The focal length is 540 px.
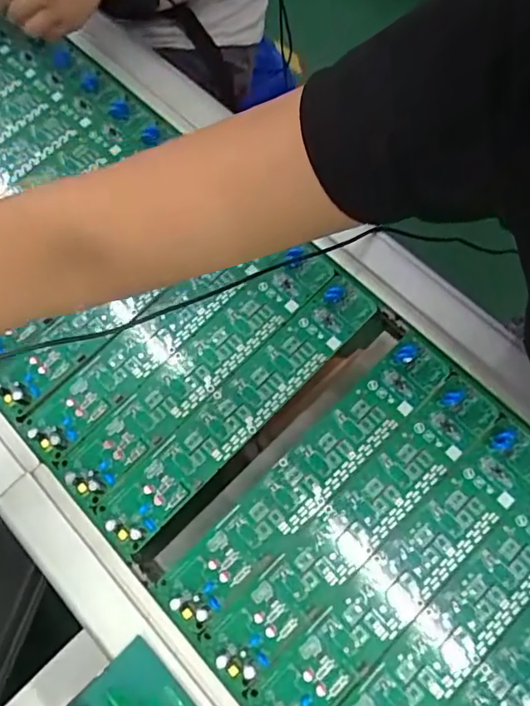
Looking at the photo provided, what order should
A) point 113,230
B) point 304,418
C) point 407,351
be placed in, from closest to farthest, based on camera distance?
point 113,230, point 407,351, point 304,418

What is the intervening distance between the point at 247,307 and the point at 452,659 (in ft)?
0.988

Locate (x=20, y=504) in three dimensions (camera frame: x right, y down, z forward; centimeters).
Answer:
(-18.8, 11.7, 41.4)

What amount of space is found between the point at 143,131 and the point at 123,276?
1.030 feet

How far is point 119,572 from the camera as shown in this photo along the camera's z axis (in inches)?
15.64

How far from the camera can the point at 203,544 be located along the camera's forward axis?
40.4cm

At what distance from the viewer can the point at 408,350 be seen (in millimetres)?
433

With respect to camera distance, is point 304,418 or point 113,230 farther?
point 304,418

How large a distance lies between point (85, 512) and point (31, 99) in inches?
16.44

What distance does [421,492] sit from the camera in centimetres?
40.3

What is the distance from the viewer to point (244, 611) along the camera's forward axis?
386 mm

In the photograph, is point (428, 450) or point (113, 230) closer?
point (113, 230)

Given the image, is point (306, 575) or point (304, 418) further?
point (304, 418)

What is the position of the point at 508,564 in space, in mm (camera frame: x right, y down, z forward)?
(174, 151, 384)

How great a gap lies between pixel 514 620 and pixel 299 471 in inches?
7.04

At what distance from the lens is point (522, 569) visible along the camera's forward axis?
38.1 cm

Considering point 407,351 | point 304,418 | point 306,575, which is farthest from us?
point 304,418

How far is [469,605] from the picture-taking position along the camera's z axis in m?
0.378

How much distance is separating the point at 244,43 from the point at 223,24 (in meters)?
0.047

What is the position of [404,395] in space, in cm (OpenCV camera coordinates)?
(11.0, 3.4, 42.7)

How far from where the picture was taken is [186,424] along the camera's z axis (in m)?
0.433

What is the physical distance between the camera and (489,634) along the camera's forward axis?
1.218 ft

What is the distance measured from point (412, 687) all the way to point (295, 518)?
0.134 metres
